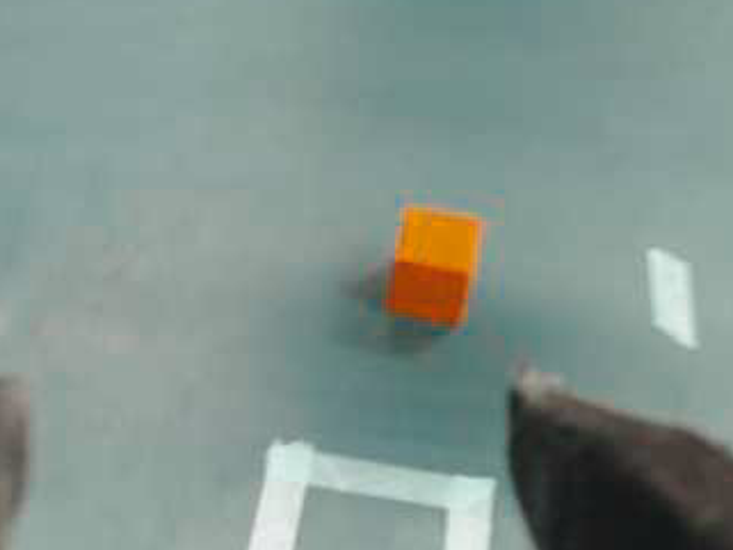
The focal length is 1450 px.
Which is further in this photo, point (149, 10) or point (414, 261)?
point (149, 10)

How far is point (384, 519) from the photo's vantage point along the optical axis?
0.405 meters

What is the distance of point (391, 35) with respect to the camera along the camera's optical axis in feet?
1.842

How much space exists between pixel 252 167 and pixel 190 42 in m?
0.073

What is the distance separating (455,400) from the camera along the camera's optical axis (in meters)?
0.438

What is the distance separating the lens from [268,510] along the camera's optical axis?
402 mm

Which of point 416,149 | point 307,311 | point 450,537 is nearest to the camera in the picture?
point 450,537

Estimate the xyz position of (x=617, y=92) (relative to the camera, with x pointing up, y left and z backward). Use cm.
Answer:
(6.7, -9.2, -55.0)

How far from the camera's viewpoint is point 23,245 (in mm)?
465

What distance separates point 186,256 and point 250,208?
0.102 ft

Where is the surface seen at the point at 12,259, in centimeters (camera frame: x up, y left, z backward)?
(0.5, 11.3, -46.0)

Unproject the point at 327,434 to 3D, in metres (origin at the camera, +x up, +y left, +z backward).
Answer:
(-0.047, 0.011, -0.424)

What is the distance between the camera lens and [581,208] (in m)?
0.504

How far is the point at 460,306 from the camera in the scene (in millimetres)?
453

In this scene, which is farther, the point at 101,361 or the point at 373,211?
the point at 373,211

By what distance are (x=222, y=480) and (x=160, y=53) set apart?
197 millimetres

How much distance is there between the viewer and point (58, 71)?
0.528 meters

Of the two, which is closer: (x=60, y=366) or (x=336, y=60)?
(x=60, y=366)

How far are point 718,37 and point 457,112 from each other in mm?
117

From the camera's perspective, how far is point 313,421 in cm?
42.7

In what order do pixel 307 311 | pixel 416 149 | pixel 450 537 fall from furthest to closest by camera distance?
pixel 416 149, pixel 307 311, pixel 450 537

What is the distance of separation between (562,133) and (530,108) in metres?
0.016

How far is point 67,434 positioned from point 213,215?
103mm
